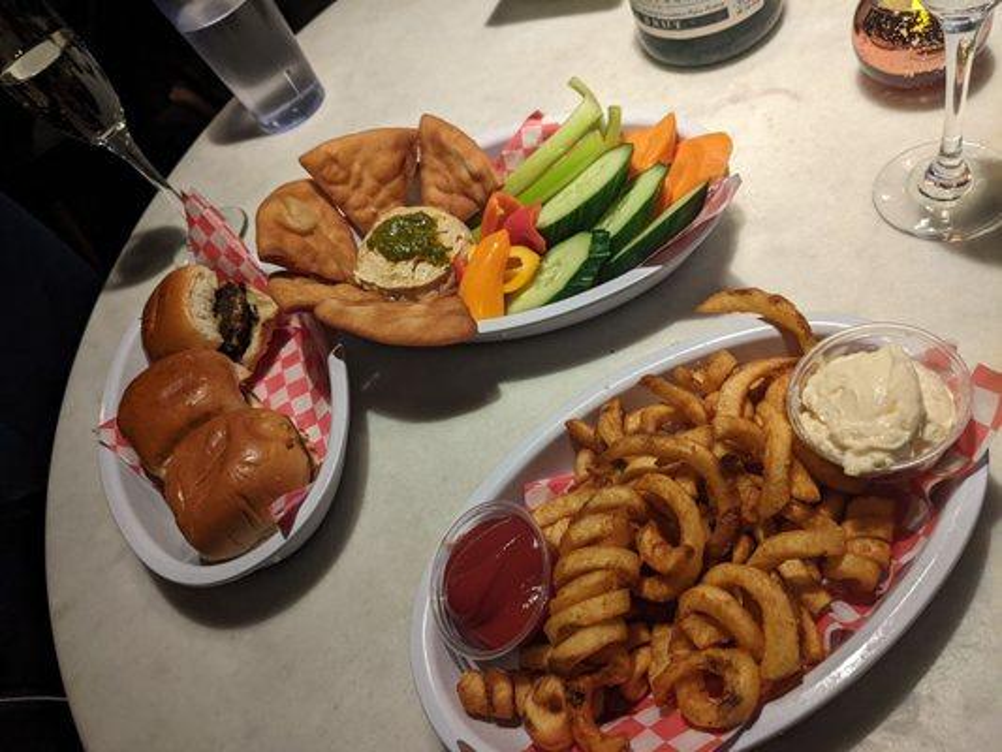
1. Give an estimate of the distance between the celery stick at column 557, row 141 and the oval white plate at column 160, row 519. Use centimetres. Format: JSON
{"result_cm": 31.5}
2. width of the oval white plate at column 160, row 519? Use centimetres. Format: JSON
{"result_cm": 14.8}
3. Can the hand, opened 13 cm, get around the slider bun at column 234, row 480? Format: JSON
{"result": true}
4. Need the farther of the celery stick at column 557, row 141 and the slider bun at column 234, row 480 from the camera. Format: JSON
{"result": "celery stick"}
